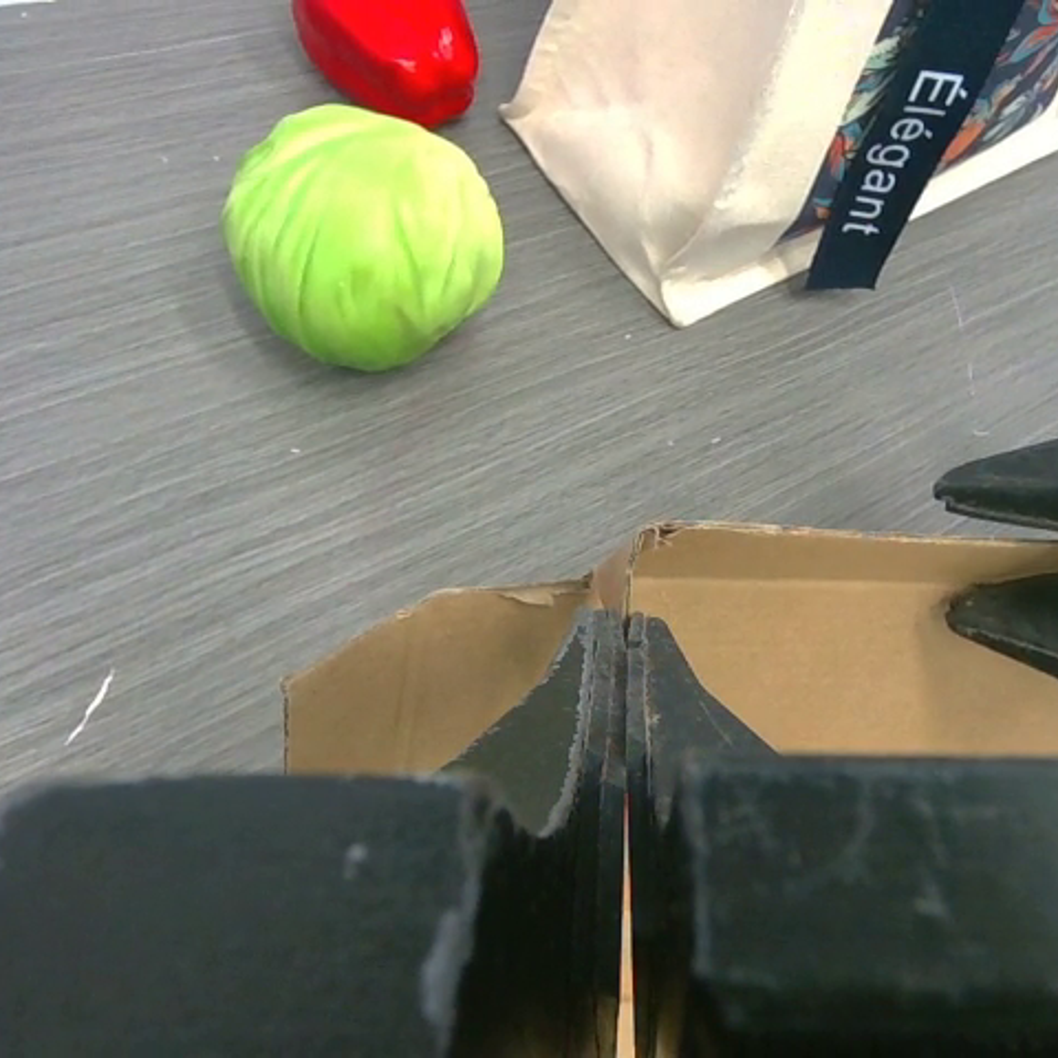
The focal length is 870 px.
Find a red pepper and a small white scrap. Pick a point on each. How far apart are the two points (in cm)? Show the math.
Red pepper: pixel (404, 56), depth ≈ 37.3 cm
Small white scrap: pixel (100, 695), depth ≈ 27.7 cm
Offset in the image plane ≈ 26.9 cm
Depth offset = 37.3 - 27.7 = 9.6 cm
Straight-line distance = sqrt(offset in the image plane^2 + depth offset^2) = sqrt(26.9^2 + 9.6^2) = 28.6 cm
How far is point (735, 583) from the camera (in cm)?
18.9
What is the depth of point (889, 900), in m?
0.03
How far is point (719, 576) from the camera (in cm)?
18.6
